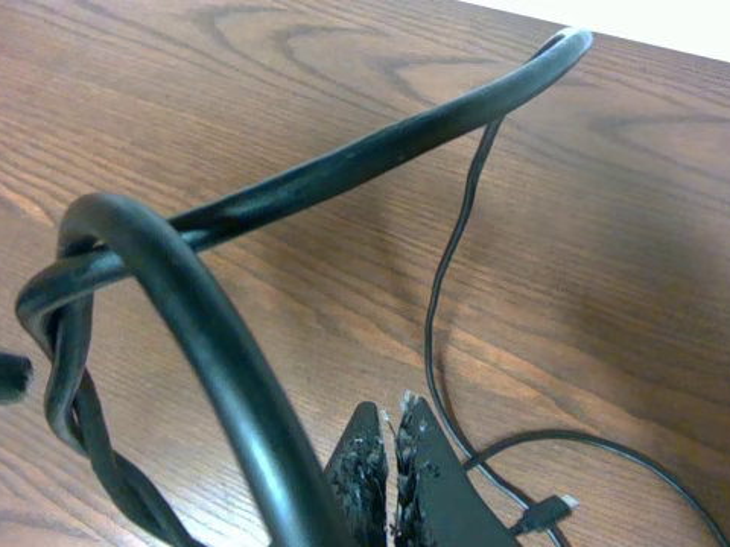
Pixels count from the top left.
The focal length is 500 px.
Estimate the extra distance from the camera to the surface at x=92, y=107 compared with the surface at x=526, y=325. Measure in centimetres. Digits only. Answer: 11.0
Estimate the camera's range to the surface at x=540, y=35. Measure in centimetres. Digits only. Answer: 44.8
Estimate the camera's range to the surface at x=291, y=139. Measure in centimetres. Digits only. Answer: 42.8
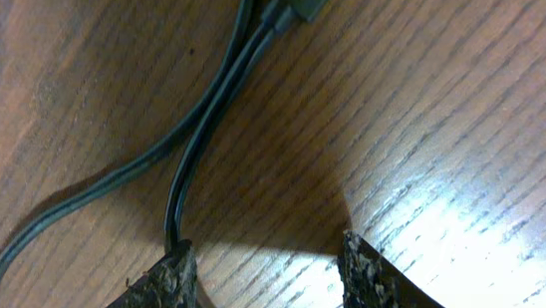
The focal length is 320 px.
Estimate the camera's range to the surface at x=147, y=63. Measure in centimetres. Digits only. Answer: 8.9
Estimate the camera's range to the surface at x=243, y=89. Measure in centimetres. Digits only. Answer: 8.8
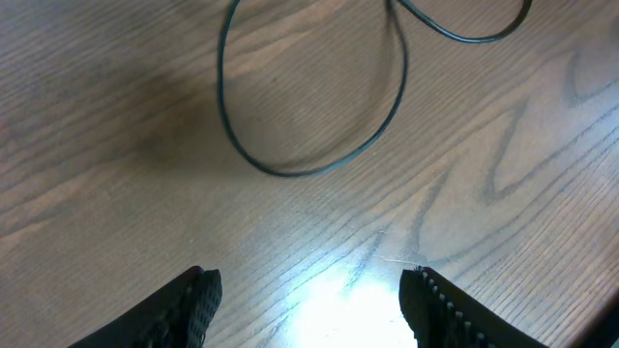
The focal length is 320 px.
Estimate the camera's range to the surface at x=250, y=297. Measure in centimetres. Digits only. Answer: 25.9
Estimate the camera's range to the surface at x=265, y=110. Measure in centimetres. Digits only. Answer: 27.8
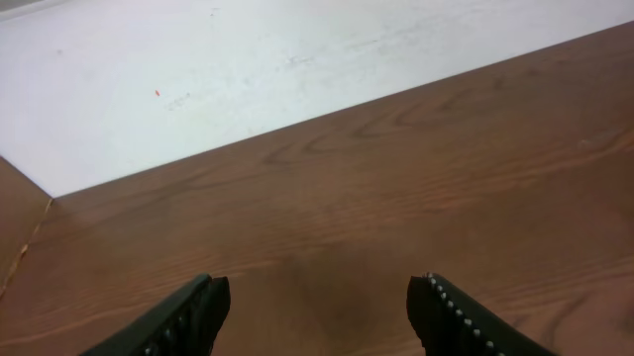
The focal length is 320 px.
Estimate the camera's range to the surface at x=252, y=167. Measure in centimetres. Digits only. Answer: 68.4
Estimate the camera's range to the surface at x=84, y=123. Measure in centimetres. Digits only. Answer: 64.7
